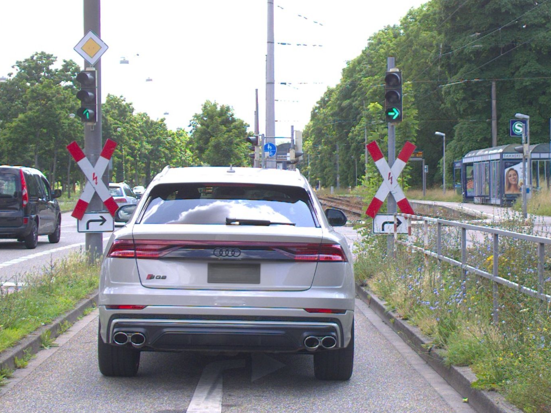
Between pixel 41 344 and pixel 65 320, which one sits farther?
pixel 65 320

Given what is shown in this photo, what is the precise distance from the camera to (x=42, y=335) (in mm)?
12741

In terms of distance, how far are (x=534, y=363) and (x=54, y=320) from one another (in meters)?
7.14

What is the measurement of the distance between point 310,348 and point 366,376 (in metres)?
1.39

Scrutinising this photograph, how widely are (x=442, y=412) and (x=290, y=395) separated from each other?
1.22m

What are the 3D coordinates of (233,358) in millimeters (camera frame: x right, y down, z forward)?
(-317, 1134, 10408)

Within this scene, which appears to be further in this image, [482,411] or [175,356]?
[175,356]

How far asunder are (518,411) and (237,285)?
7.71ft

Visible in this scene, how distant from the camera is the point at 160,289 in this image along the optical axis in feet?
32.7

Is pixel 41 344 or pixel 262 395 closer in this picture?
pixel 262 395

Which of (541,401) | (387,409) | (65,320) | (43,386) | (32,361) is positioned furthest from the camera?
(65,320)

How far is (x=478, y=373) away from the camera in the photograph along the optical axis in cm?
1039

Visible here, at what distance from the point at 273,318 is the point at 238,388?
2.37ft

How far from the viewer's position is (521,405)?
780 centimetres

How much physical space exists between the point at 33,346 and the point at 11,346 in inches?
17.5

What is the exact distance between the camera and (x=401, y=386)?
10643 millimetres

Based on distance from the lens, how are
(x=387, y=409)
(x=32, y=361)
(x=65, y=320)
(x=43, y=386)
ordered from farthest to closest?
(x=65, y=320) > (x=32, y=361) > (x=43, y=386) > (x=387, y=409)

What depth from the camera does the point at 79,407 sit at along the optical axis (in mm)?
9525

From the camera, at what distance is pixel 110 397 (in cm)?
989

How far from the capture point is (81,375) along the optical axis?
1091 cm

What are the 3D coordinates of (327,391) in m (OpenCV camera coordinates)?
(0.39, 1.38, 10.42)

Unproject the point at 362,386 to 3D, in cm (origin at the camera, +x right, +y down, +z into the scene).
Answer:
(67, 138, 1068)

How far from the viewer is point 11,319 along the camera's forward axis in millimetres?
12751
